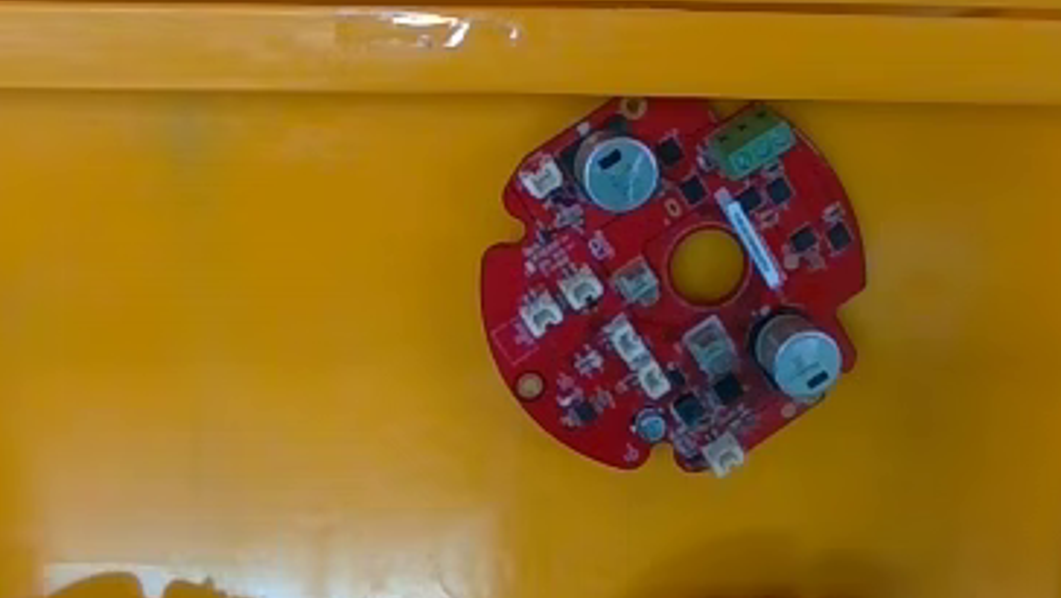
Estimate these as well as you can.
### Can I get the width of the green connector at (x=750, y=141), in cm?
1.8 centimetres

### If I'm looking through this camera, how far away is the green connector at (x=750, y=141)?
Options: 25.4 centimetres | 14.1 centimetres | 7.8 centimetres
25.4 centimetres

